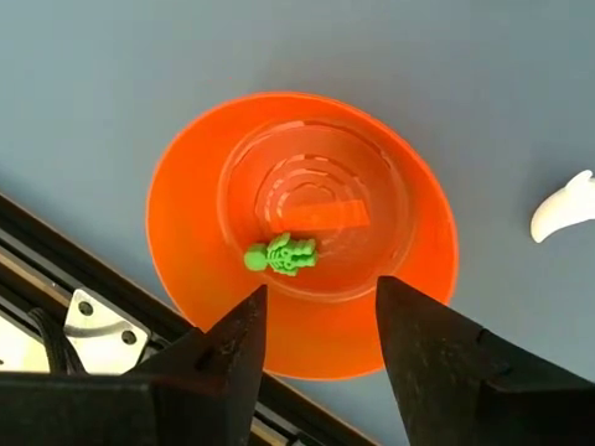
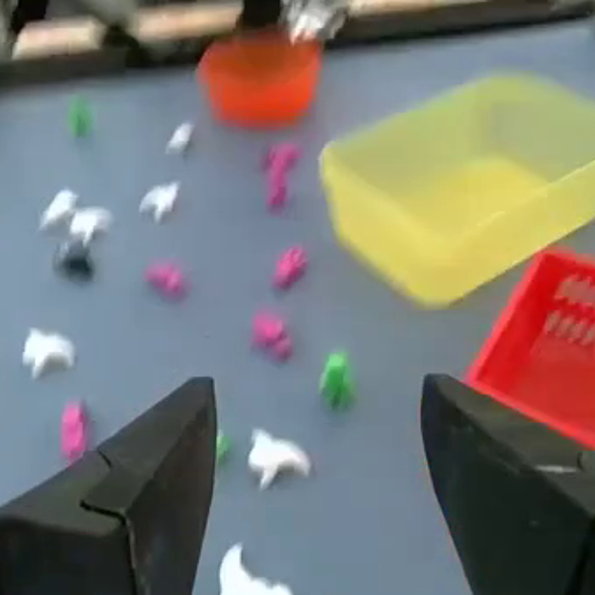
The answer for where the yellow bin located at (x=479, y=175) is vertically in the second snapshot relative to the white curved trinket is up.
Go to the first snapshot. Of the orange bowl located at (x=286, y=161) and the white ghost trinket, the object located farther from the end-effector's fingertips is the white ghost trinket.
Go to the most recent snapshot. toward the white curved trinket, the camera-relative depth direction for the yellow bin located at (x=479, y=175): closer
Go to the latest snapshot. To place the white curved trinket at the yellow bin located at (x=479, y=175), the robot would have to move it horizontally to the right in the image.
